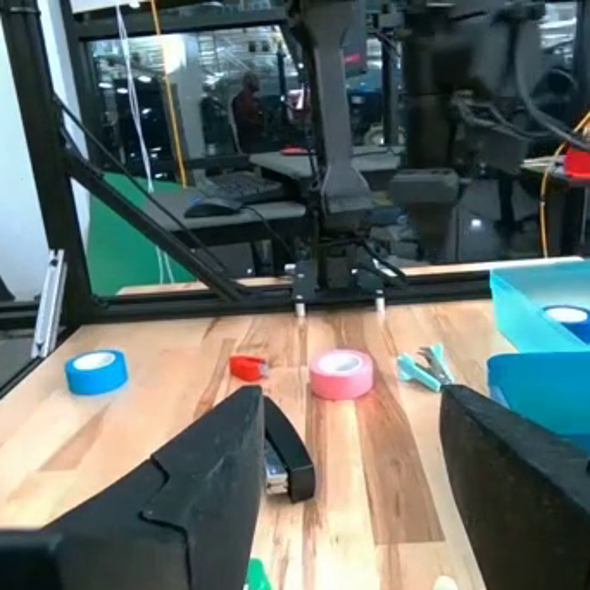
depth to the pink roll (millimeters): 547
